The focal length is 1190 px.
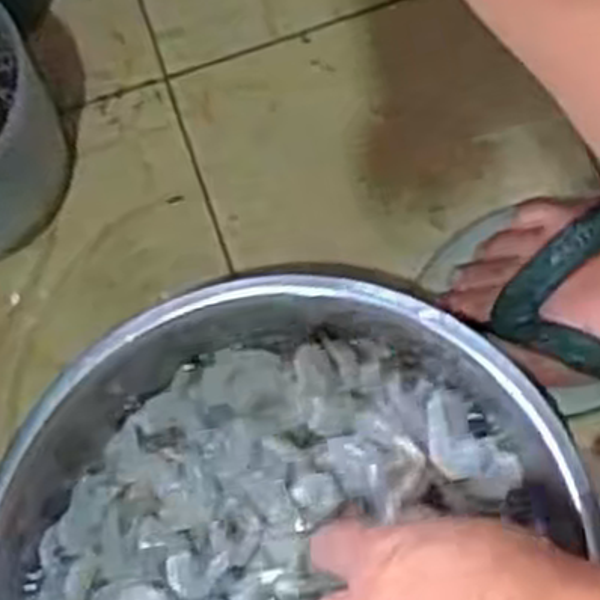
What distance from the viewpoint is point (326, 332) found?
57.1cm

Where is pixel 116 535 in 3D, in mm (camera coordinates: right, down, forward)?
(-83, 107, 554)

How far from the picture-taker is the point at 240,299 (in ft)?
1.77

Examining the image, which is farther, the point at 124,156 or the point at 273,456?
the point at 124,156

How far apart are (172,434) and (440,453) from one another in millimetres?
127

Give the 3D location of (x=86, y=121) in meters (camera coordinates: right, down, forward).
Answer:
(-0.117, -0.098, 0.656)

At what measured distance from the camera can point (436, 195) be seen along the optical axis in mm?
622

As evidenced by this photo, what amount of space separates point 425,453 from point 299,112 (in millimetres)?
212

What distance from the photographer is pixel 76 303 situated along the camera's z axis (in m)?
0.62

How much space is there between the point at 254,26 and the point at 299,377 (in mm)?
216

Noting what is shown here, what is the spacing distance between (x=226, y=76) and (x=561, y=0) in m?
0.43

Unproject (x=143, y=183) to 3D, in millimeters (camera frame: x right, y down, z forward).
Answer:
(-83, -63, 642)

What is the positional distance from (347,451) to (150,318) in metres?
0.11

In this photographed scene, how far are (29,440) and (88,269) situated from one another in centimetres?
12.7

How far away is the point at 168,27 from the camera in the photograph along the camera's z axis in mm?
676

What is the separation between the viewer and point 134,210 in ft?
2.09

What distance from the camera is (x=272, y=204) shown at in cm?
63.5

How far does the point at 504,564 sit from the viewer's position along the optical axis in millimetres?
435

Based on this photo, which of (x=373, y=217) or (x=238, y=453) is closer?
(x=238, y=453)

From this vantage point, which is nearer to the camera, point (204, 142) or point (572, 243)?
point (572, 243)

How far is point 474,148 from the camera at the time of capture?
0.63 m
